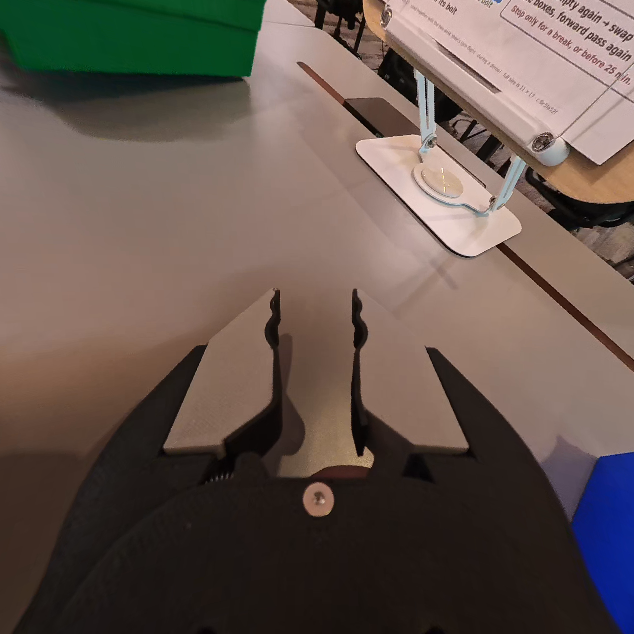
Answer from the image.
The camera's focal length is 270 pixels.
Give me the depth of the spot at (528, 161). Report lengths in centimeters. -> The depth is 21.5 cm.
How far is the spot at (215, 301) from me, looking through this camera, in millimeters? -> Approximately 204 mm.
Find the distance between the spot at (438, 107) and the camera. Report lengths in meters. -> I'd say 1.835 m.
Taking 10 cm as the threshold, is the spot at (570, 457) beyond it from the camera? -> yes
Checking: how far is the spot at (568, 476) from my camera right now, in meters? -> Depth: 0.207 m.
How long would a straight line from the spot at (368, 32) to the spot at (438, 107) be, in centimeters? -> ~223.0 cm
